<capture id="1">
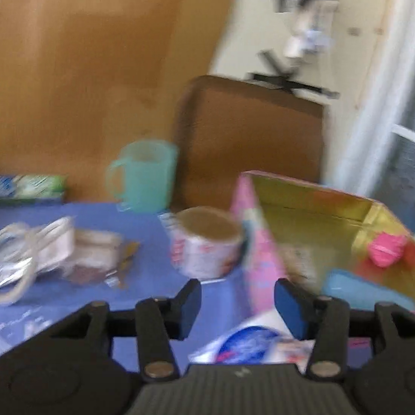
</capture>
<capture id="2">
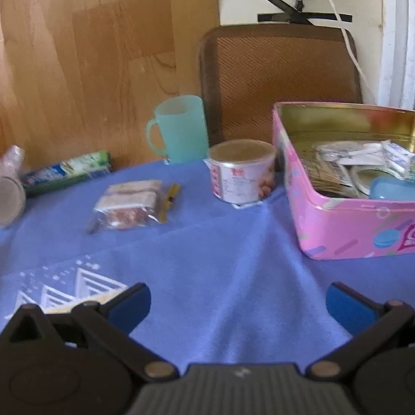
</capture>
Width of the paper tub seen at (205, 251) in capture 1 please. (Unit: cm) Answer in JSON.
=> {"answer_cm": 9.2}
